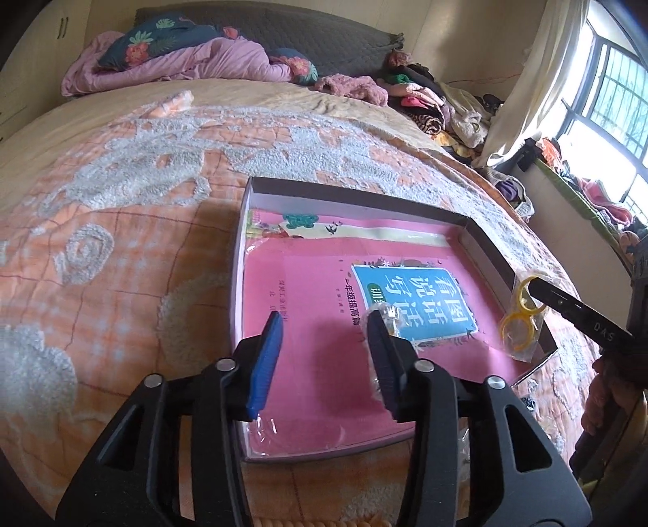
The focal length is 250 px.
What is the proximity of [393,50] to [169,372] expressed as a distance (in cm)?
218.9

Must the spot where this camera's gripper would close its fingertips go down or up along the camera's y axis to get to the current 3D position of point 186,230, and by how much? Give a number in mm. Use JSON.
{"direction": "up", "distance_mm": 60}

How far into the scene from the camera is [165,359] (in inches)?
4.80

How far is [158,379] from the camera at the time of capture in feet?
0.206

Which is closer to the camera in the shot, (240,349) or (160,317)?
(240,349)

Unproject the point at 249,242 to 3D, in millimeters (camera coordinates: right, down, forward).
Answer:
(-64, -14, 211)

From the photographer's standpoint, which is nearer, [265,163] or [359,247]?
[359,247]

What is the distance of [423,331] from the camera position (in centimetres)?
18.8

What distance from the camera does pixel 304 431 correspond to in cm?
11.7

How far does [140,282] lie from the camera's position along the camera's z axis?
0.152 m

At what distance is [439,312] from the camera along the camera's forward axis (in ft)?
0.686

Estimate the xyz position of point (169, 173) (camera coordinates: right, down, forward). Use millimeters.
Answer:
(-189, -105, 253)

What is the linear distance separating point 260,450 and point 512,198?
65.86 inches

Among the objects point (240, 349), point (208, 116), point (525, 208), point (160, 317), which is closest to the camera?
point (240, 349)

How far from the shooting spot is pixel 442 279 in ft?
0.807

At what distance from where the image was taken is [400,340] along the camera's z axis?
9.0cm

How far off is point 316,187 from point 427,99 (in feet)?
4.985

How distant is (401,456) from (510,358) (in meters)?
0.162

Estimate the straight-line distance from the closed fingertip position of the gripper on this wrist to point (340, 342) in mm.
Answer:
44

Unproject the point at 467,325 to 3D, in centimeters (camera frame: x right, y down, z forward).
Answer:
(14.2, 6.6, 21.0)

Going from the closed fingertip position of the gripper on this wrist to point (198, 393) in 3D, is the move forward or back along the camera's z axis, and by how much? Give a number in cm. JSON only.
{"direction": "back", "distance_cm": 7.0}

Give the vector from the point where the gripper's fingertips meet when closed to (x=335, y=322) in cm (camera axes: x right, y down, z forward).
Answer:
(0.9, 1.1, 4.6)

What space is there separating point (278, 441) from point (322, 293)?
0.375ft

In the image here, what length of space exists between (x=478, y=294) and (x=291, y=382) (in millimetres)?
232

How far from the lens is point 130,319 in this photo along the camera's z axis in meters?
0.130

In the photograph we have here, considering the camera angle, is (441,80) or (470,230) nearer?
(470,230)

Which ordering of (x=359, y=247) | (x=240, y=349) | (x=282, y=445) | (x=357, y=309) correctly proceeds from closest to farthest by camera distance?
(x=240, y=349) → (x=282, y=445) → (x=357, y=309) → (x=359, y=247)
